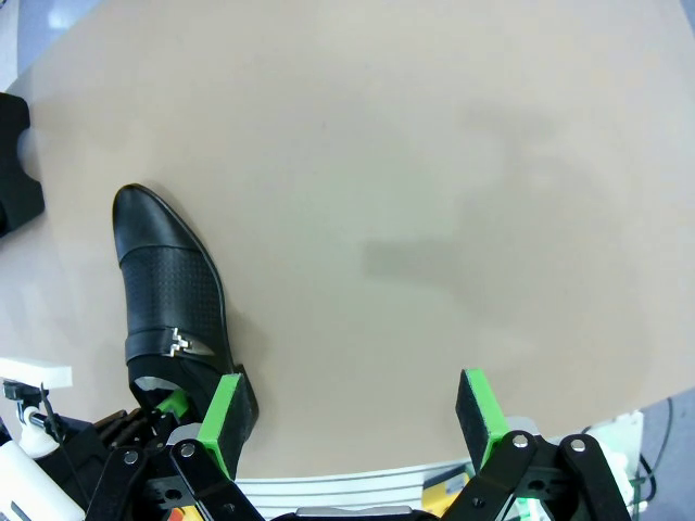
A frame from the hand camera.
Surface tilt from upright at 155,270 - 60°
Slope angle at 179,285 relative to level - 55°
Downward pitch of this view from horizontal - 74°
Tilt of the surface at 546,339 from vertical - 90°
